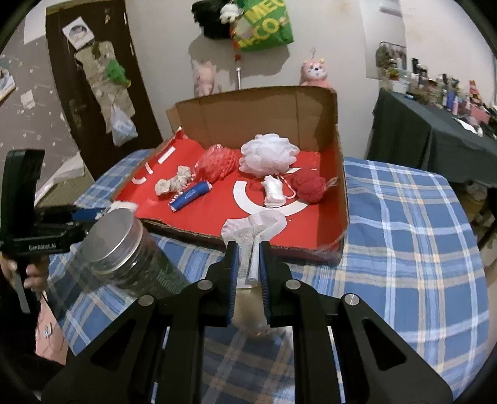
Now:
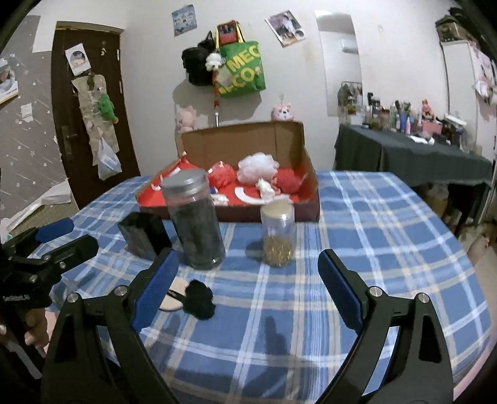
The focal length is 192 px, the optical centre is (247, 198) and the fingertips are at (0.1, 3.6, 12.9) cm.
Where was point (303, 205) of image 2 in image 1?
[318, 253]
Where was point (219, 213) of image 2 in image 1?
[198, 238]
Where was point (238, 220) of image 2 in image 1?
[223, 247]
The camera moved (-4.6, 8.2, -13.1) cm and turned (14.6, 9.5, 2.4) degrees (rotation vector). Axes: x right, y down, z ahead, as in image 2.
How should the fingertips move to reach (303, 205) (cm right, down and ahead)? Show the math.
Match in image 1: (318, 253)
Lens distortion: small
With the camera's turn undone = (318, 253) rotated by (-14.6, -9.5, -2.4) degrees = (293, 304)
Parallax in y = 304 - 205 = 99 px
Pixels from centre = 304 - 198 = 106 px
Depth = (focal length · move down - pixels from centre · move ahead) / parallax = (192 · 8.2 - 106 · (-13.1)) / 99 = (1574.4 - (-1388.6)) / 99 = 2963 / 99 = 29.9 cm
Right of the camera ≈ 8.9 cm
Down from the camera ≈ 1.2 cm
From the fingertips = (right, down, depth) - fingertips = (8.9, 1.2, 29.9) - (0.1, 3.6, 12.9) = (8.8, -2.4, 17.0) cm
Between the fingers? no
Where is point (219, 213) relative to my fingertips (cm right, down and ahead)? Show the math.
Match in image 1: (198, 238)
Lens distortion: small
With the camera's turn undone = (198, 238) rotated by (-14.6, -9.5, -2.4) degrees = (158, 301)
Parallax in y = 301 - 213 = 88 px
Pixels from centre = 301 - 198 = 103 px
Depth = (focal length · move down - pixels from centre · move ahead) / parallax = (192 · 8.2 - 103 · (-13.1)) / 88 = (1574.4 - (-1349.3)) / 88 = 2923.7 / 88 = 33.2 cm
Right of the camera = (x - centre x) · depth / focal length = (219 - 247) · 33.2 / 192 = -4.8 cm
Down from the camera = (y - centre y) · depth / focal length = (213 - 198) · 33.2 / 192 = 2.6 cm
From the fingertips = (right, down, depth) - fingertips = (-4.8, 2.6, 33.2) - (0.1, 3.6, 12.9) = (-4.9, -1.0, 20.3) cm
Between the fingers? no
